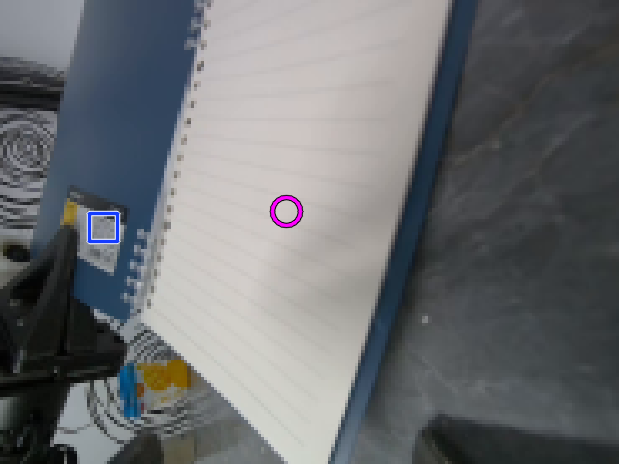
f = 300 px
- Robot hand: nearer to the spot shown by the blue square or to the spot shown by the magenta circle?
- the spot shown by the magenta circle
